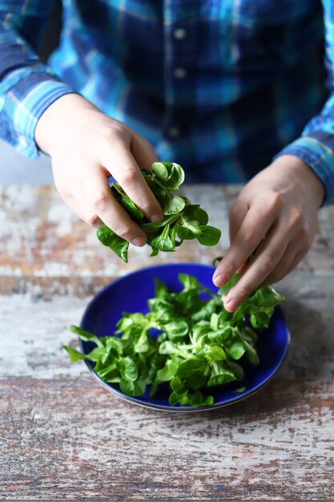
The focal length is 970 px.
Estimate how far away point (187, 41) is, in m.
1.08
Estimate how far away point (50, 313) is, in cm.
94.3
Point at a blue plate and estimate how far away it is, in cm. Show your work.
Position in the image: (137, 301)
Edges: (92, 300), (276, 370)
Span in the image = sqrt((276 - 92)**2 + (370 - 300)**2) = 197 px
True span ~ 18.7 cm
Depth = focal length * true span / span in the image = 970 * 18.7 / 197 = 92.1 cm
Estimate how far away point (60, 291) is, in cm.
96.9
